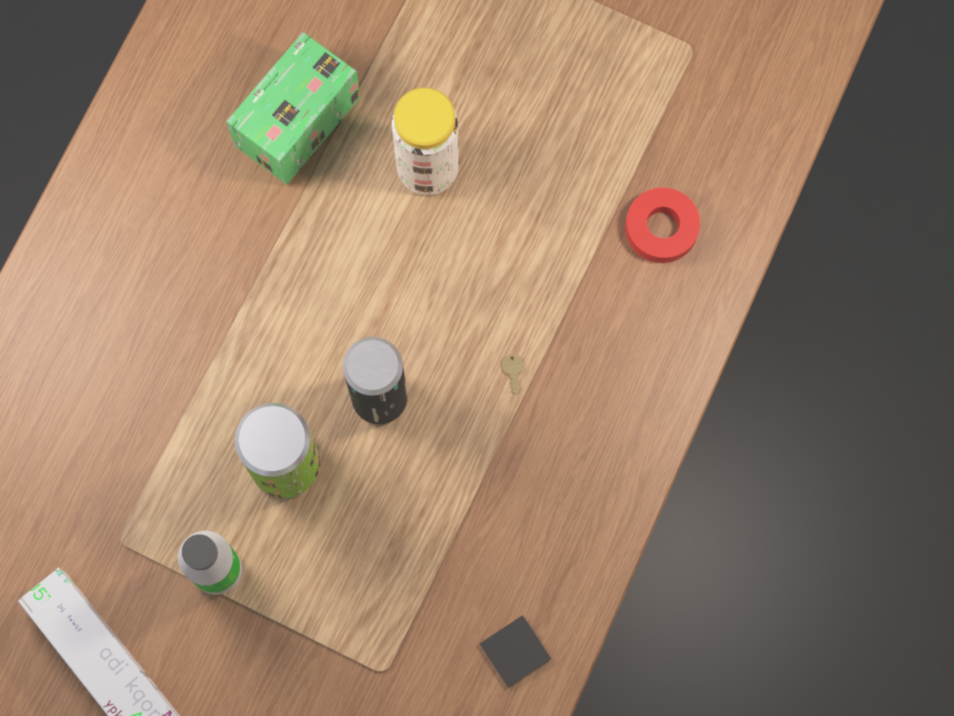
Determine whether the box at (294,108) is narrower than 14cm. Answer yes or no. Yes
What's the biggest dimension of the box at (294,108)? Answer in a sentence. I'd put the box at (294,108) at 13cm.
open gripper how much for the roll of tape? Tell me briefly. Looks like 7cm.
